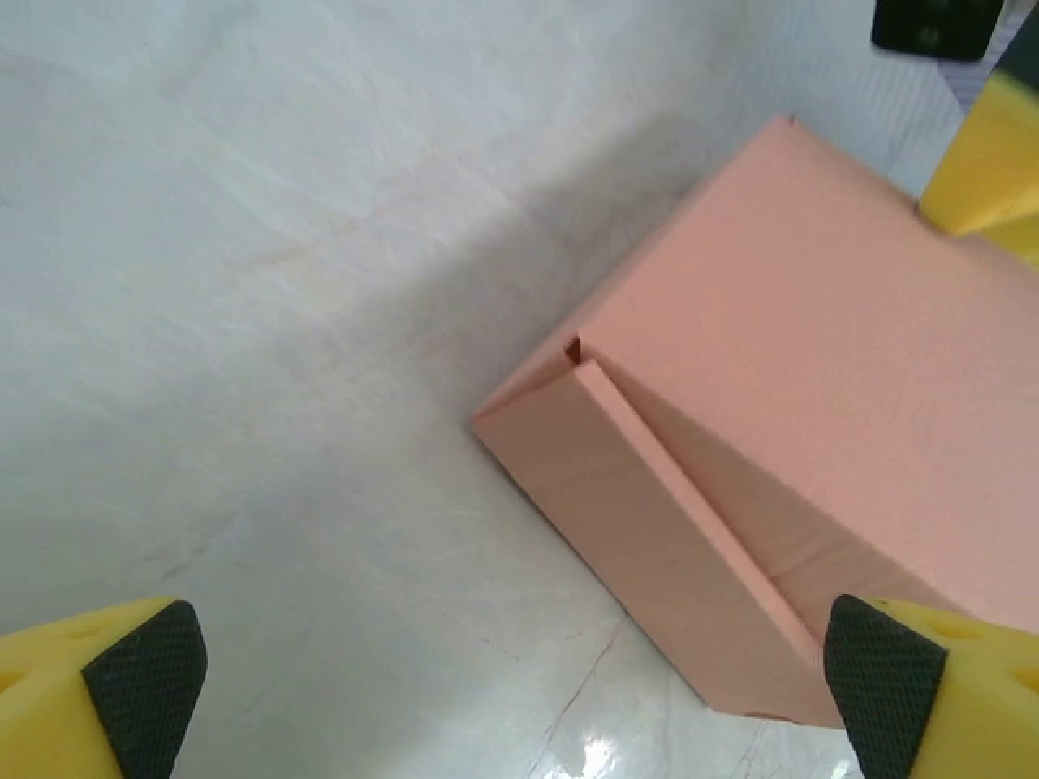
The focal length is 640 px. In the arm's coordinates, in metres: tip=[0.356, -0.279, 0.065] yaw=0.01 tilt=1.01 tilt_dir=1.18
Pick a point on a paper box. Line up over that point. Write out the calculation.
Paper box: pixel (781, 421)
Going straight down, the gripper lands at: (393, 649)
Error right in the image ≈ 0.051 m
Error up in the image ≈ 0.038 m
Image right, in the arm's axes = (cos(yaw), sin(yaw)) = (cos(0.01), sin(0.01)) = (1.000, 0.010)
Image up, in the arm's axes = (-sin(yaw), cos(yaw)) = (-0.010, 1.000)
Move = error right · image right + error up · image up = 0.051 · (1.000, 0.010) + 0.038 · (-0.010, 1.000) = (0.051, 0.039) m
New position = tip + move = (0.356, -0.279) + (0.051, 0.039) = (0.407, -0.240) m
Distance to move = √(0.051² + 0.039²) = 0.064 m
Lined up already (within 0.02 m)? 0.064 ≥ 0.02, so no
